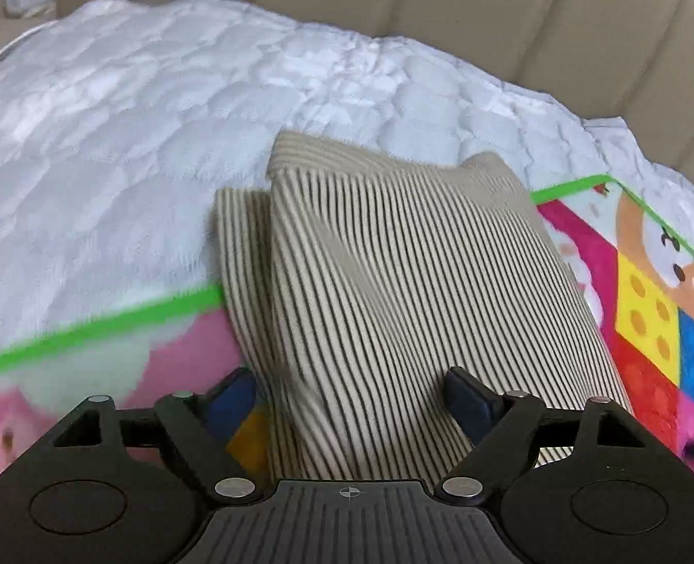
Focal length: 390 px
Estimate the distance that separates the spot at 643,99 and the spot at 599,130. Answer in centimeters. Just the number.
11.3
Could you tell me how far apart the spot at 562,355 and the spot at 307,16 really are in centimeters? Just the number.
46.6
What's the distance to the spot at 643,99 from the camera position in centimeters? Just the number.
40.1
